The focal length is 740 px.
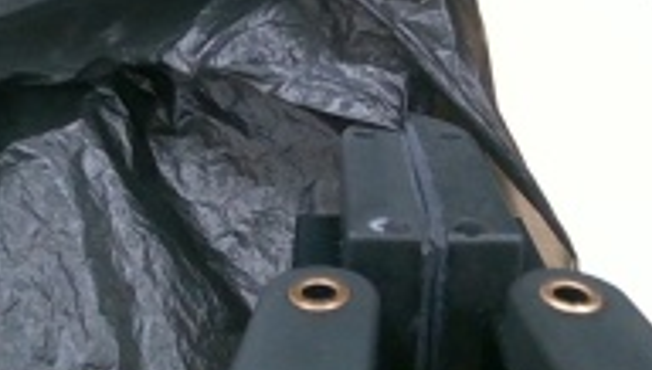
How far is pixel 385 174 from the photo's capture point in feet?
0.299

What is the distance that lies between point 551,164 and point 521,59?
0.304 ft

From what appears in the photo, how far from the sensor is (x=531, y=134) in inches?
16.83

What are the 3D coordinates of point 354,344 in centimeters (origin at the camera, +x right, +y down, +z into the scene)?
(0.2, 1.3, 6.4)

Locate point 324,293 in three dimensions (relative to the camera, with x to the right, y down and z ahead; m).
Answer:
(0.000, 0.010, 0.073)

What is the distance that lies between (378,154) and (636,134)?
37.7cm

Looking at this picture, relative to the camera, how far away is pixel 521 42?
0.485m

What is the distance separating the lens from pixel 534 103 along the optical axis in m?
0.445

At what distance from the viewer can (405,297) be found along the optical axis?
0.261ft

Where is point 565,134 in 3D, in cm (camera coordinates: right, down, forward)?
(13.9, -3.0, 42.8)

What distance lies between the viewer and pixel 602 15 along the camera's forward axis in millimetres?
506

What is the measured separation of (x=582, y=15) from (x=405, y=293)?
47.7 cm

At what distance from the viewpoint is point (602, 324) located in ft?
0.219

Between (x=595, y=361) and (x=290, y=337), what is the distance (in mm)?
25

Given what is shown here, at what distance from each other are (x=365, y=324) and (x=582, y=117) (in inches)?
15.90

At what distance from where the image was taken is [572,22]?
0.501m

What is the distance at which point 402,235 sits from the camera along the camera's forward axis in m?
0.078

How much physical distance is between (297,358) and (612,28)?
1.614ft
